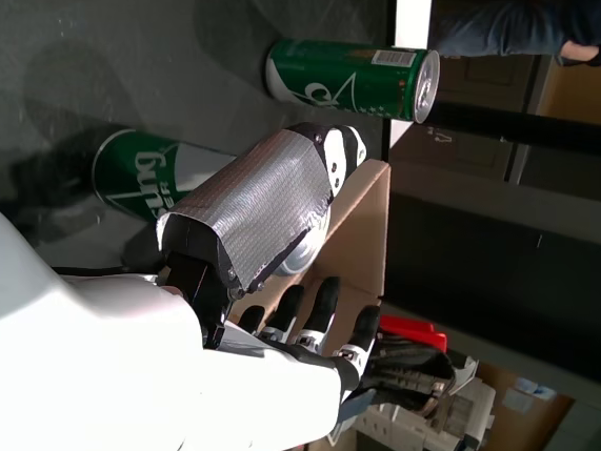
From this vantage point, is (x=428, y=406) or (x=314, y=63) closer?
(x=314, y=63)

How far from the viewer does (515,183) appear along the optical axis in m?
1.85

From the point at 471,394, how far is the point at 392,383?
2454 mm

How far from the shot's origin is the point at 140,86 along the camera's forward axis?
23.7cm

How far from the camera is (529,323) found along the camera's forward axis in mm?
2429

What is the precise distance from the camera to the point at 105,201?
228 mm

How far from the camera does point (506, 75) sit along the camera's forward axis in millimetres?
1655

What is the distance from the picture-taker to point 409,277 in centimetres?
276.8

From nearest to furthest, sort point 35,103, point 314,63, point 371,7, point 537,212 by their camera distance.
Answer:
point 35,103 < point 314,63 < point 371,7 < point 537,212

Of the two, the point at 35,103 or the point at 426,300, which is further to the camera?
the point at 426,300

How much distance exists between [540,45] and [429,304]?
1.76 m

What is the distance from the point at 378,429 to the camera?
3.36 m

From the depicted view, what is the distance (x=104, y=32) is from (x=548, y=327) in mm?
2730

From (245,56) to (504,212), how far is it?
192.2cm

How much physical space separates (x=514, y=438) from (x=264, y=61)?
12.963 feet

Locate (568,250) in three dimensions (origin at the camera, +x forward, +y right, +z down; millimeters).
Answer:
(2096, 1351, 128)

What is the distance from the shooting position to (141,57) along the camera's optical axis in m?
0.23

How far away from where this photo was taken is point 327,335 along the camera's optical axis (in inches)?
17.98

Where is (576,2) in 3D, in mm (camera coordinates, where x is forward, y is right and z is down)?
(1208, 801, -649)

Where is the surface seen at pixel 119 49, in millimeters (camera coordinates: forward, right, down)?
(220, -98, -95)

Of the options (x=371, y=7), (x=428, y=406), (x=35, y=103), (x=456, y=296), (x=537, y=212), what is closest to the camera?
(x=35, y=103)

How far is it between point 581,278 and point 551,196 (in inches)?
24.96
